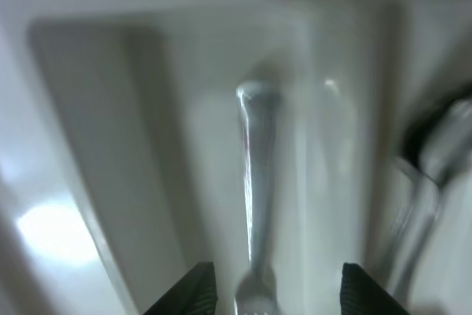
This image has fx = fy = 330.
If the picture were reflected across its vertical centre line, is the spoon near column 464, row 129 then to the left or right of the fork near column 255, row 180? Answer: left
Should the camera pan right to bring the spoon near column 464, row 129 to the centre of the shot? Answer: yes
